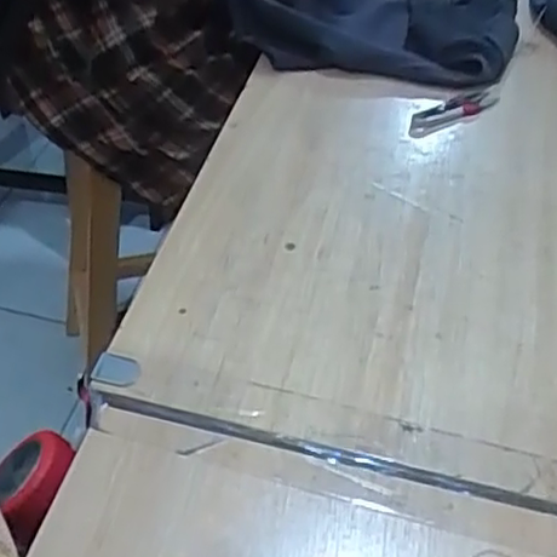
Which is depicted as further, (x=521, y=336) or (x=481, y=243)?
(x=481, y=243)

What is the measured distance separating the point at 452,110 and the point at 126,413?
422mm

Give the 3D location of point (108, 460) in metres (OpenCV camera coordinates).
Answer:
(-0.095, 0.102, 0.435)

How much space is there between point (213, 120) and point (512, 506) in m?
0.48

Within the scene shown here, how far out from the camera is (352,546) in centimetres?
41.2

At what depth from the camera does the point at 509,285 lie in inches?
21.73

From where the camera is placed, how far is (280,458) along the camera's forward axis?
0.45 meters

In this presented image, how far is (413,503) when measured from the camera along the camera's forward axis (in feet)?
1.41

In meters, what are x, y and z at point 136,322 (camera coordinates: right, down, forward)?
(-0.093, 0.029, 0.505)

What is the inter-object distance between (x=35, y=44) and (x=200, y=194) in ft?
1.08

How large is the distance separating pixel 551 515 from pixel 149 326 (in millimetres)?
262

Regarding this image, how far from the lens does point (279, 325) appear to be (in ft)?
1.70

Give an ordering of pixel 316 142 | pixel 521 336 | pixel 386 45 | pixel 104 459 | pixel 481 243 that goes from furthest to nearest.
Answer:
pixel 386 45 → pixel 316 142 → pixel 481 243 → pixel 521 336 → pixel 104 459

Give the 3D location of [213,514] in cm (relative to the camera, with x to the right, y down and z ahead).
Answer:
(-3.5, 12.6, 42.2)

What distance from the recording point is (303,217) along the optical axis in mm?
585

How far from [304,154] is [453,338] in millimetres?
213

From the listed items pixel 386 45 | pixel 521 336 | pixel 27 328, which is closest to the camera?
pixel 521 336

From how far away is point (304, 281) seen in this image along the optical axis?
0.55 m

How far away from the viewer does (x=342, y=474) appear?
0.44 m

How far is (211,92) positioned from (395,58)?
0.19 metres

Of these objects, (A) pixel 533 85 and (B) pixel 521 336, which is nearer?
(B) pixel 521 336

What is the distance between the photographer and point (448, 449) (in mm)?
457

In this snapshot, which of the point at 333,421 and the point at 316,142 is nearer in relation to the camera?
the point at 333,421
